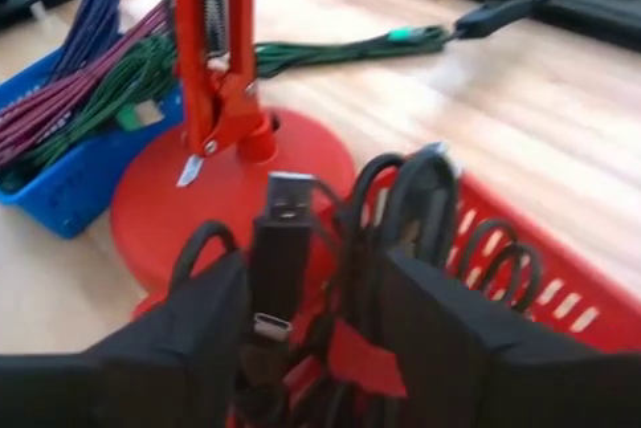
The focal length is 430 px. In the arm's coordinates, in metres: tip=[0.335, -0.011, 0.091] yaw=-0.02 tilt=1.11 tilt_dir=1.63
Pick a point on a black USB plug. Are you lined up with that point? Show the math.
Black USB plug: pixel (278, 256)
Going straight down, the gripper lands at: (326, 329)
Offset right in the picture ≈ -0.011 m
Offset up in the picture ≈ 0.011 m
Picture right, in the arm's axes = (cos(yaw), sin(yaw)) = (cos(-0.02), sin(-0.02)) = (1.000, -0.020)
Picture up, in the arm's axes = (-sin(yaw), cos(yaw)) = (0.020, 1.000)
Move = offset right · picture right + offset up · picture up = -0.011 · (1.000, -0.020) + 0.011 · (0.020, 1.000) = (-0.011, 0.011) m
Goal = tip + move = (0.335, -0.011) + (-0.011, 0.011) = (0.324, 0.000) m
Length of the move = √((-0.011)² + 0.011²) = 0.016 m
Lined up (within 0.02 m)? 0.016 < 0.02, so yes
